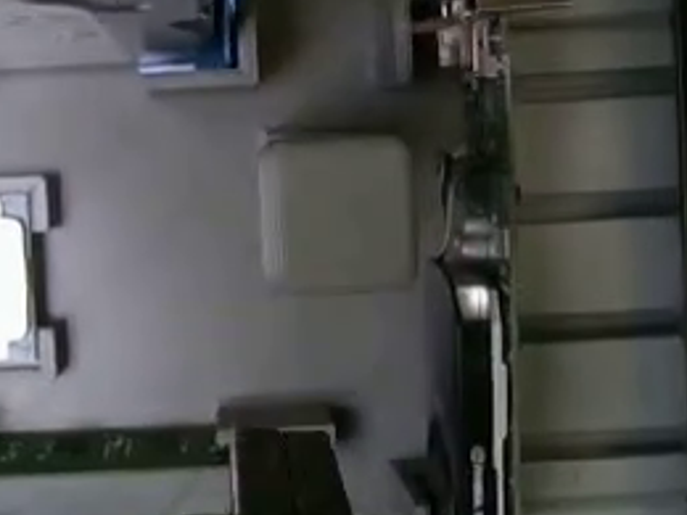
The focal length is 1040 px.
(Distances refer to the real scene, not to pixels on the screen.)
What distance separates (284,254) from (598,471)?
20.8 centimetres

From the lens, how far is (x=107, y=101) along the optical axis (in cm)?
32.0

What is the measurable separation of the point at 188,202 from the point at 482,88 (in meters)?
0.106

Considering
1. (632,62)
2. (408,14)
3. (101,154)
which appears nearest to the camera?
(408,14)

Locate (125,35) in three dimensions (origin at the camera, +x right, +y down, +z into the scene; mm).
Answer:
(-54, -55, 252)

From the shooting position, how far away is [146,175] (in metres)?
0.324

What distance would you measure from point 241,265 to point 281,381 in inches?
1.55

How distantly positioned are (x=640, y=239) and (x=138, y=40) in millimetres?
183

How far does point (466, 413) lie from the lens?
0.891 feet

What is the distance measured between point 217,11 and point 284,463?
130mm

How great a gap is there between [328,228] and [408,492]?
0.152 metres

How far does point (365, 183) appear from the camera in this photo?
194 mm

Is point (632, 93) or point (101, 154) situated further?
point (632, 93)

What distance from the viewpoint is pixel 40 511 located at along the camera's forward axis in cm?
33.2

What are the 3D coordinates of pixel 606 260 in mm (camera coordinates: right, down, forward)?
(85, 0, 357)

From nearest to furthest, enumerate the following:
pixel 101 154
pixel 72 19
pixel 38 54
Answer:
pixel 72 19, pixel 38 54, pixel 101 154

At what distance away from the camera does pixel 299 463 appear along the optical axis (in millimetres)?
144

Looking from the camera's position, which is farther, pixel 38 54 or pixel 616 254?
pixel 616 254

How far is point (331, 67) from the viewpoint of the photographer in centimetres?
32.7

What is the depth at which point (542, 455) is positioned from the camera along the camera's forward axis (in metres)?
0.363

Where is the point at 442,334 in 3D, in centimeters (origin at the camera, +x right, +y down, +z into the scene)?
(2.6, 2.0, 28.7)

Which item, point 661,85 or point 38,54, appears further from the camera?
point 661,85

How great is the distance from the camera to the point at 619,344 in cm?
36.1
